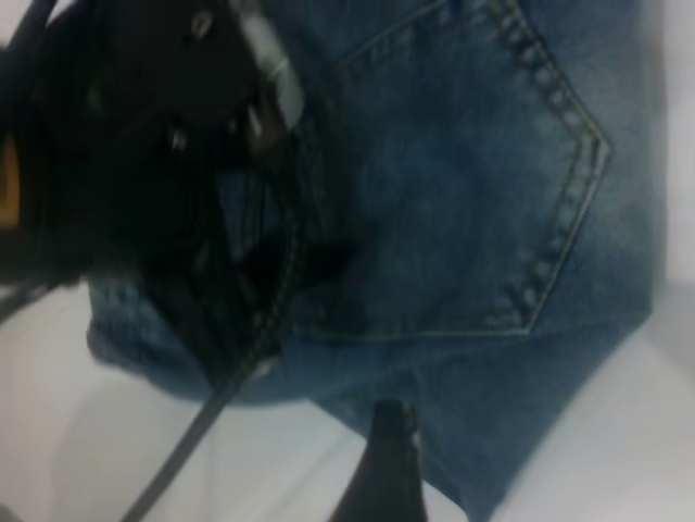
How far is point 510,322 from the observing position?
0.860 ft

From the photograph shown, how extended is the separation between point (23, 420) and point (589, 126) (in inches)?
19.91

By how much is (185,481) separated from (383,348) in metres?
0.209

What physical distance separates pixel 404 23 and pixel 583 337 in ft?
0.482

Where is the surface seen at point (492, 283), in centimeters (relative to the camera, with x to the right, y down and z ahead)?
(6.1, 0.7, 26.6)

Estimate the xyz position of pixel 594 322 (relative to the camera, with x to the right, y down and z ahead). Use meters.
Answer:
(0.094, 0.021, 0.246)

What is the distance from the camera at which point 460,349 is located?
0.909 ft

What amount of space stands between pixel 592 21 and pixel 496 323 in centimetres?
11.7

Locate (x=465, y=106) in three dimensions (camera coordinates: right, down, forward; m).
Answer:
(0.050, -0.065, 0.268)

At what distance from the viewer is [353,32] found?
0.960 ft

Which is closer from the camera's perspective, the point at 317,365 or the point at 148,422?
the point at 317,365

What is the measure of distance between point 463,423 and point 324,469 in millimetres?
106

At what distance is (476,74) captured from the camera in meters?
0.264

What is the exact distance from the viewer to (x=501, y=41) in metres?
0.256

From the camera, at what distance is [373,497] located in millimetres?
91

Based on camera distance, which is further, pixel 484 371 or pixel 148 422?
pixel 148 422

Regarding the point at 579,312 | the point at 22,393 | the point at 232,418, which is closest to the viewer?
the point at 579,312

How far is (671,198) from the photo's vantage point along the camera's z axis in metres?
0.240

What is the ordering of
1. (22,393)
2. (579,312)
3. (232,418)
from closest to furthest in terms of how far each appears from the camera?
1. (579,312)
2. (232,418)
3. (22,393)

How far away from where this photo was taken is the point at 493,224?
0.867 feet

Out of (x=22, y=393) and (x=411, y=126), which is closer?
(x=411, y=126)

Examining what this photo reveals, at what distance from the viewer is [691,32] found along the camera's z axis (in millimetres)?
231

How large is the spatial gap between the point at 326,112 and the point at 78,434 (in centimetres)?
33.8
